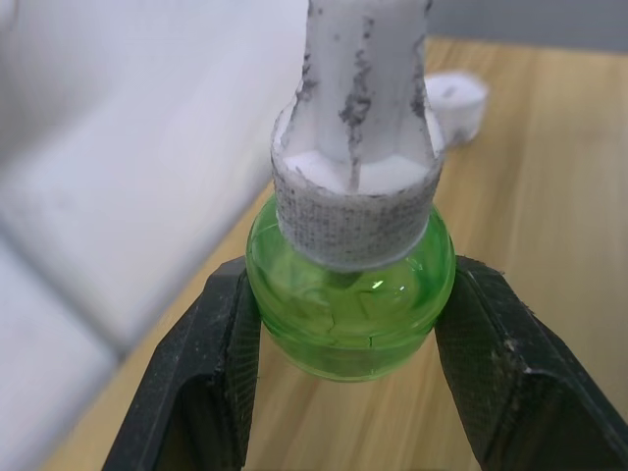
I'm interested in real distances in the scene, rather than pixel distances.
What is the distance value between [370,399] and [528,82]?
0.355 metres

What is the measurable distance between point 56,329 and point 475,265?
0.666 ft

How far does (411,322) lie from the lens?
0.069m

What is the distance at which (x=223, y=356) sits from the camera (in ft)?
0.197

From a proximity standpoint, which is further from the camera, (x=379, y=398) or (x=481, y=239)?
(x=481, y=239)

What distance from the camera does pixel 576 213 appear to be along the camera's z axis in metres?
0.259

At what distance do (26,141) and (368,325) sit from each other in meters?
0.168

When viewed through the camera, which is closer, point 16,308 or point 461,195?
point 16,308

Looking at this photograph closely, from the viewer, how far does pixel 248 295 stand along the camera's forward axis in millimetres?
75

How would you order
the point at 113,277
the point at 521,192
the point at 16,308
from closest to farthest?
the point at 16,308
the point at 113,277
the point at 521,192

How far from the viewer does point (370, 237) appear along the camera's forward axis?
57 millimetres

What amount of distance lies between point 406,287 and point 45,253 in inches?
7.10

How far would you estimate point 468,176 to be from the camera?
29.3 cm

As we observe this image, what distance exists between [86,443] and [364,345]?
0.603ft

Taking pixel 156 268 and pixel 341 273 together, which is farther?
pixel 156 268

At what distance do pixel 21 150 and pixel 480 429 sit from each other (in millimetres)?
188

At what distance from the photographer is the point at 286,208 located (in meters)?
0.060

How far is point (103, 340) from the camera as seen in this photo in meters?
0.220

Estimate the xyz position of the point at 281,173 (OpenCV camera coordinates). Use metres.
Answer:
(-0.005, -0.009, 0.056)

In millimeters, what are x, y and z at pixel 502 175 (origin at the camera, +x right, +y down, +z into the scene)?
(142, -43, 290)

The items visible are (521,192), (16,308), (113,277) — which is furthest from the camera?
(521,192)

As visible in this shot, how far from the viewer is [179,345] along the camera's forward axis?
6.3 centimetres

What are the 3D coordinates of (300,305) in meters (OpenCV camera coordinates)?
(-0.002, 0.013, 0.068)
